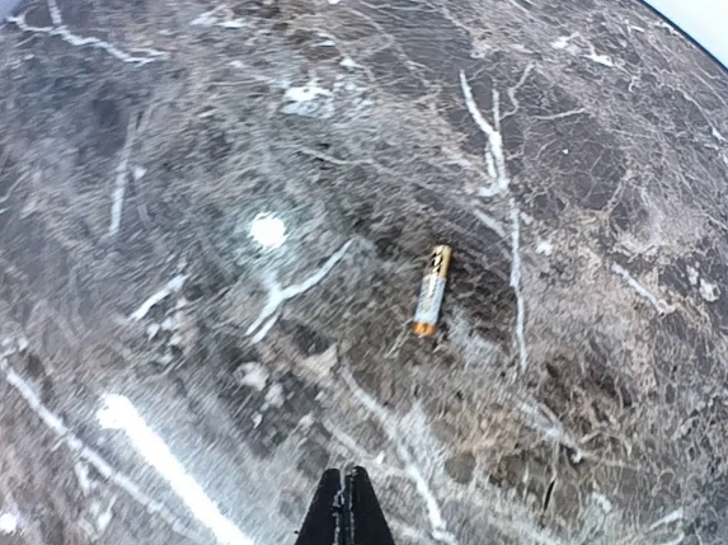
Prompt: Give an estimate of the distance between the spot at (191, 445) and the spot at (339, 22). Give it in millimetres. A rough figure will do.
Response: The direct distance between the spot at (191, 445) and the spot at (339, 22) works out to 269 mm.

Prompt: What distance separates the spot at (642, 394) from the spot at (712, 135) (millimetres)? A rough figure will do.
Response: The estimated distance from the spot at (712, 135) to the spot at (642, 394) is 178 mm.

Prompt: Is the spot at (191, 445) nearer the camera than the spot at (339, 22), or is it the reverse?
Response: Comparing how far the spot at (191, 445) and the spot at (339, 22) are from the camera, the nearer is the spot at (191, 445).

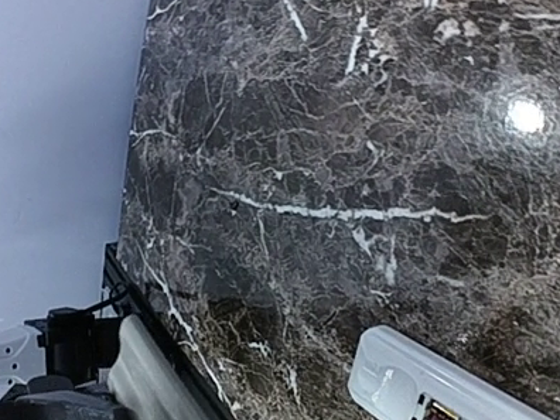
Prompt: Give an estimate of the distance between the spot at (556, 403) and the spot at (311, 26). Give it in millimetres. A rough figure will do.
Response: The direct distance between the spot at (556, 403) and the spot at (311, 26) works out to 278 mm.

Prompt: What distance separates the spot at (325, 137) from the spot at (362, 19) (millimetres)? A rough figure will do.
Response: The estimated distance from the spot at (362, 19) to the spot at (325, 137) is 81 mm.

Prompt: Is the spot at (325, 137) nearer the camera than the spot at (546, 36), or is it the reverse?
Response: Comparing how far the spot at (325, 137) and the spot at (546, 36) are from the camera, the nearer is the spot at (546, 36).

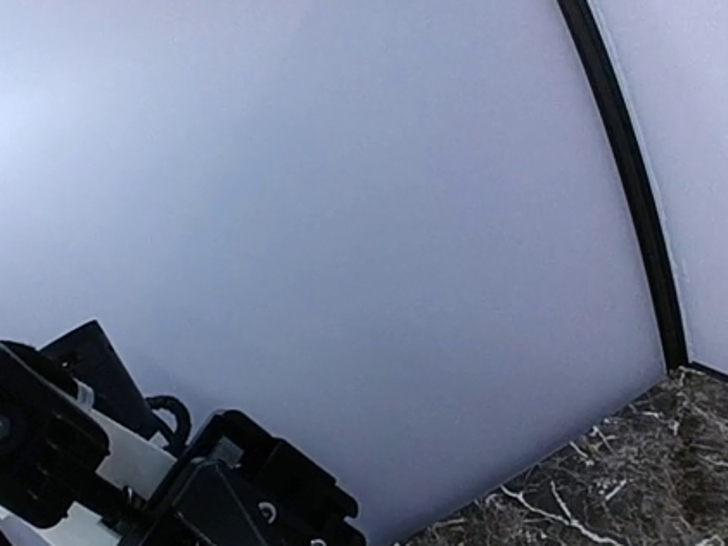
Prompt: Give an estimate of the distance between the spot at (571, 420) and the spot at (618, 370). Give it in millimetres. A rough figure will do.
Response: The direct distance between the spot at (571, 420) and the spot at (618, 370) works out to 111 mm.

Prompt: What distance separates the spot at (367, 413) from the spot at (452, 298) (millimetres)? A rough figure will do.
Response: The estimated distance from the spot at (452, 298) to the spot at (367, 413) is 183 mm.

Prompt: Is the spot at (692, 92) nearer the camera than the spot at (590, 434), or is it the reverse?
Response: Comparing how far the spot at (692, 92) and the spot at (590, 434) are from the camera, the nearer is the spot at (692, 92).

